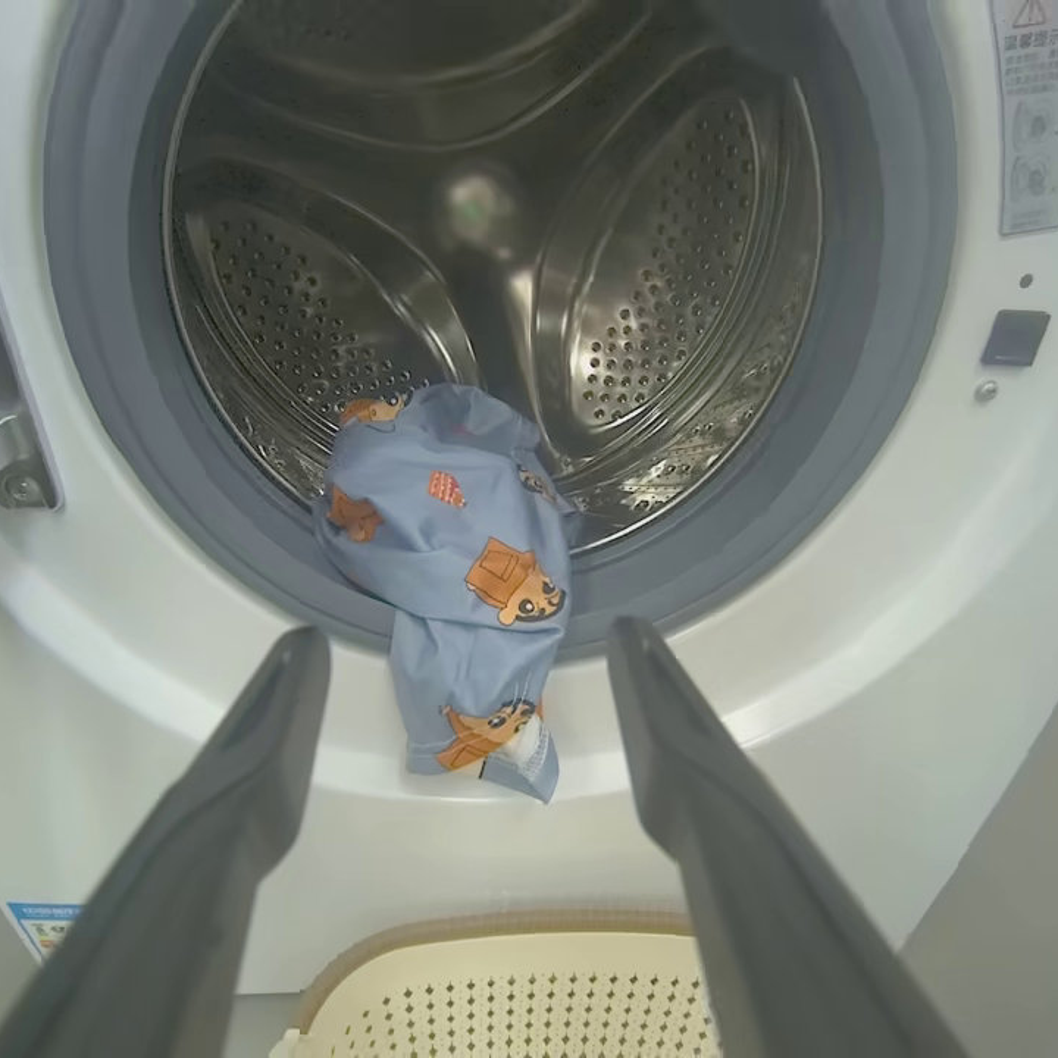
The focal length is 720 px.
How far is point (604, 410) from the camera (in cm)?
68.7
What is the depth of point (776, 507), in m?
0.32
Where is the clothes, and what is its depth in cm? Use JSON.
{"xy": [448, 538], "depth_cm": 33.7}
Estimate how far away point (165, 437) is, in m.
0.29
